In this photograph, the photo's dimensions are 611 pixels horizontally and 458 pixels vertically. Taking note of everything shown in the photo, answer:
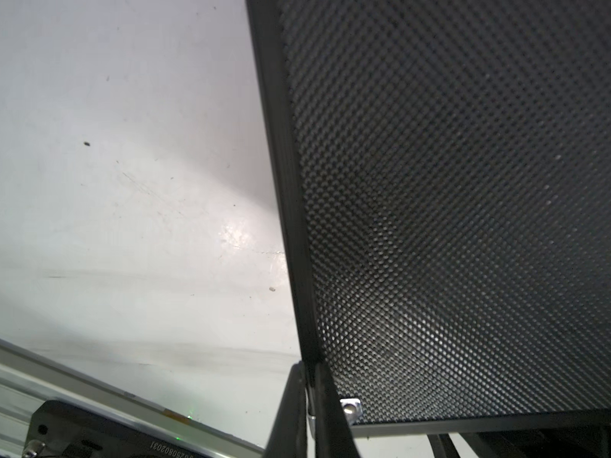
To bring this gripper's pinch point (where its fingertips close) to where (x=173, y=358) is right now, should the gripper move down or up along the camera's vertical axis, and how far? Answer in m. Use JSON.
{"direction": "down", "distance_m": 0.031}

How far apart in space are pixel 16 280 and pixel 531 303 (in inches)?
10.19

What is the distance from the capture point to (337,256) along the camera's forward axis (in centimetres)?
8.7

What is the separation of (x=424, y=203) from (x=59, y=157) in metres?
0.169

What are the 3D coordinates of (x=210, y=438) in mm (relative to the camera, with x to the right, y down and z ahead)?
(-74, 153, 199)

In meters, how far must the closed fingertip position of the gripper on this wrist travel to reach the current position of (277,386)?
0.102

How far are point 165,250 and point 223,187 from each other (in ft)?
0.167

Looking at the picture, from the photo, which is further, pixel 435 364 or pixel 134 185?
pixel 134 185

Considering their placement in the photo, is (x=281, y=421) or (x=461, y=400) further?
(x=461, y=400)

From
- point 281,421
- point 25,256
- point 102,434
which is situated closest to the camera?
point 281,421

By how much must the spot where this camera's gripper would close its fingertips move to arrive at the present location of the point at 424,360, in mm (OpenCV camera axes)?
(48, -3, 5)

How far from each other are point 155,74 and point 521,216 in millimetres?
151

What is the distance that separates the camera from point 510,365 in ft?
0.329

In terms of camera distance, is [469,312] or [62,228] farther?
[62,228]

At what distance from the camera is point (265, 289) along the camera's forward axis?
154mm

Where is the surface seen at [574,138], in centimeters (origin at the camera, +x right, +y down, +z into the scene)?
(7.3, -2.3, 7.0)

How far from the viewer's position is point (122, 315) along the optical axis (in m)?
0.159

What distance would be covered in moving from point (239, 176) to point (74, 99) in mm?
82

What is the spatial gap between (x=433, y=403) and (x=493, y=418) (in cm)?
2.7

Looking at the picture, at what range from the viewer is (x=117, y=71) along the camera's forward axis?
11.4 centimetres

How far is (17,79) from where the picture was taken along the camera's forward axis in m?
0.114

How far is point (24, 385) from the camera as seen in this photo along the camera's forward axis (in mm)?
175

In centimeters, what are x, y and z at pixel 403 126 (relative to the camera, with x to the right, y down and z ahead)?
(2.5, -2.5, 6.7)

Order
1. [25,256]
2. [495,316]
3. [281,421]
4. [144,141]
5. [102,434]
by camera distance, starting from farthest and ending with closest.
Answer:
[102,434]
[25,256]
[144,141]
[495,316]
[281,421]

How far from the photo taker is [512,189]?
0.243 ft

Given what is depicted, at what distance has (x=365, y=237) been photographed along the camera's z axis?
0.274 feet

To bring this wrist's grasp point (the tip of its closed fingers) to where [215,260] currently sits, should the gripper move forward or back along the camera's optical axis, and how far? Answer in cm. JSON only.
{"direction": "forward", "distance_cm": 5.1}
